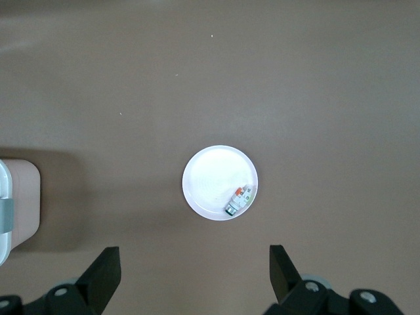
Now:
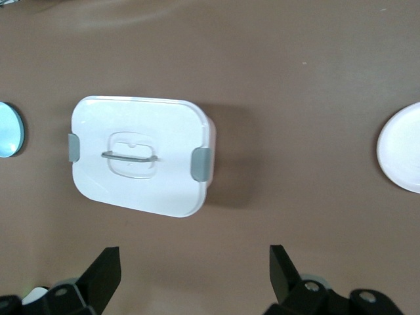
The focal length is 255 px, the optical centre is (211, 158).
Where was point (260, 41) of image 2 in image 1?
[79, 91]
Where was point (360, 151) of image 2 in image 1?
[172, 188]
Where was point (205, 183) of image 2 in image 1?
[9, 233]
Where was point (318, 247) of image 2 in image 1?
[147, 279]
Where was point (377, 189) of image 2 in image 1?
[188, 220]
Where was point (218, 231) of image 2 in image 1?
[49, 278]
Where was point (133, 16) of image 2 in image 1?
out of view
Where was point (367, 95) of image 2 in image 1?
[172, 141]
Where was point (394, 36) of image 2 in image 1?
[187, 95]
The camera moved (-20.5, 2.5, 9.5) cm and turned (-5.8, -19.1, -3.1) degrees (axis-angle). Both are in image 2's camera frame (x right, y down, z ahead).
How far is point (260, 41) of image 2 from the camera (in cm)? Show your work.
Same point in image 1: (79, 91)
Lens distortion: small
Without the rotation = (79, 91) rotated by (5.8, 19.1, 3.1) degrees = (176, 66)
Parallax in x = 176 - 260 = -84 px
Pixels from centre = 176 - 211 = -35 px
Depth = (focal length * move right - pixels from centre * move ahead) / parallax = (255 * (-20.5) - (-35) * 9.5) / (-84) = (-5227.5 - (-332.5)) / (-84) = -4895 / (-84) = 58.3 cm
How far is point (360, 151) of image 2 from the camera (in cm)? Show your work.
Same point in image 1: (172, 188)
Lens distortion: small
Without the rotation = (172, 188) rotated by (5.8, 19.1, 3.1) degrees = (257, 162)
Parallax in x = 257 - 360 = -103 px
Pixels from centre = 257 - 211 = 46 px
Depth = (focal length * move right - pixels from centre * move ahead) / parallax = (255 * (-20.5) - 46 * 9.5) / (-103) = (-5227.5 - 437) / (-103) = -5664.5 / (-103) = 55.0 cm
